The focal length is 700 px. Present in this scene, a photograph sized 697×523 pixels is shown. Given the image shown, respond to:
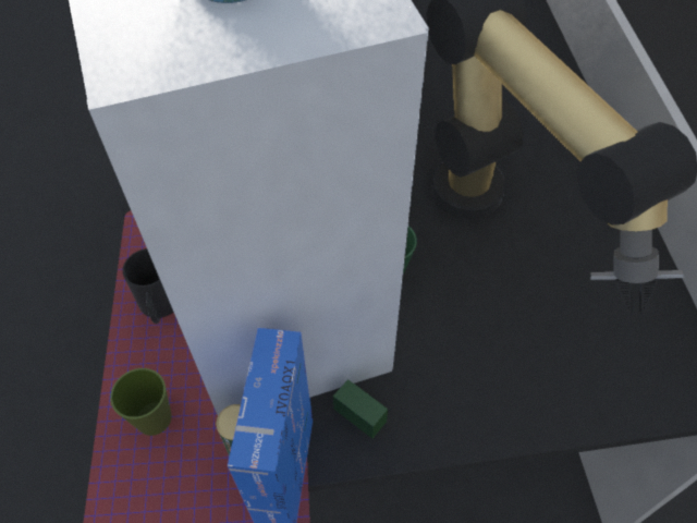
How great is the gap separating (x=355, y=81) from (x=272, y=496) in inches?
20.53

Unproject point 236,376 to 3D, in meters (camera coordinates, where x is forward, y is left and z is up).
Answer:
(1.009, 0.161, -0.166)

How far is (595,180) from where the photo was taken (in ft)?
3.208

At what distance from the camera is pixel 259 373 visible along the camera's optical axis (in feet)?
2.785

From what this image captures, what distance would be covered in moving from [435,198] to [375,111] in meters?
0.723

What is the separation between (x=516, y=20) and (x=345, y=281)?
0.511 metres

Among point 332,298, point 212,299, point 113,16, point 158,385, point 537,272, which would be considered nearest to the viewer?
point 113,16

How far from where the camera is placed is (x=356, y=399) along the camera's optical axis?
1095mm

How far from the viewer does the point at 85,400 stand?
6.526 feet

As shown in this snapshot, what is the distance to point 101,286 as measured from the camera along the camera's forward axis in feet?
7.236

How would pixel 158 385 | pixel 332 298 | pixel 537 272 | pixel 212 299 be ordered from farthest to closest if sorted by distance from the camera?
1. pixel 537 272
2. pixel 158 385
3. pixel 332 298
4. pixel 212 299

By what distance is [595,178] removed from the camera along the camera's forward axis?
0.976 meters

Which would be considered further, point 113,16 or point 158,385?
point 158,385

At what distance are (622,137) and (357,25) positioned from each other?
0.505m

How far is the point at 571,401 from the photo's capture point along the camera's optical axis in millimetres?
1147

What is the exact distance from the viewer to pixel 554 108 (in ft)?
3.315

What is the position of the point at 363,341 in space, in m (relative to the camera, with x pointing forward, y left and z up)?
(1.053, -0.022, -0.121)

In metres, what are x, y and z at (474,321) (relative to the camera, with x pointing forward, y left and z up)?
(1.231, -0.222, -0.106)

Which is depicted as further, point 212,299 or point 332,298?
point 332,298

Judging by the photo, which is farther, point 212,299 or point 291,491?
point 291,491

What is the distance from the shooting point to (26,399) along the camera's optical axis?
1.992 metres

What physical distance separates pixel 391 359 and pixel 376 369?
0.035 meters

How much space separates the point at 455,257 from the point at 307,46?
76.4cm
